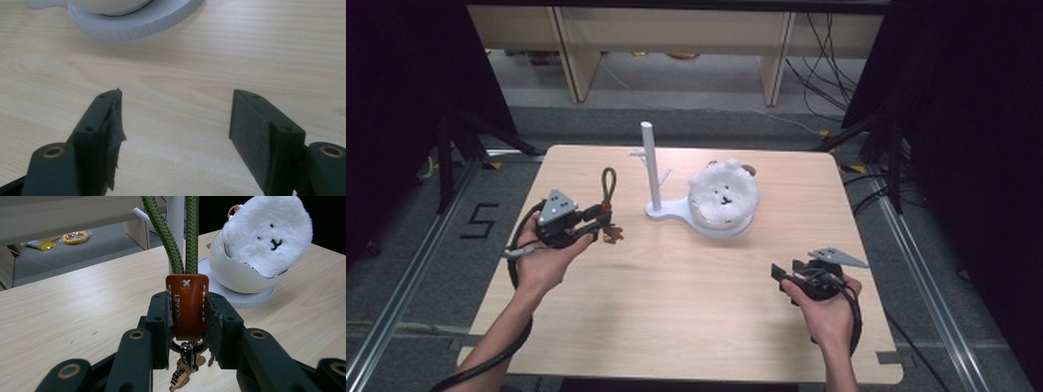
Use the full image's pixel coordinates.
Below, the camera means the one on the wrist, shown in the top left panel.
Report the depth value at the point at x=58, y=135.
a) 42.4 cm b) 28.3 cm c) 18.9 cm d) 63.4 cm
c
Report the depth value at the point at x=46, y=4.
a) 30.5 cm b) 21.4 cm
a
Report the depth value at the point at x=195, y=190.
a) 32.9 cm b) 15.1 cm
b
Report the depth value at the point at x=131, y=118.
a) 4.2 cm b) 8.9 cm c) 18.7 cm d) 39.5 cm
c
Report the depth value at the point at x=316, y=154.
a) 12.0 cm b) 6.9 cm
b
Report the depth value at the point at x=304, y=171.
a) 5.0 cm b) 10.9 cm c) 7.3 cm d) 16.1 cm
c
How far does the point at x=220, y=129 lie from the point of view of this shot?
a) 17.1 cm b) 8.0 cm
a
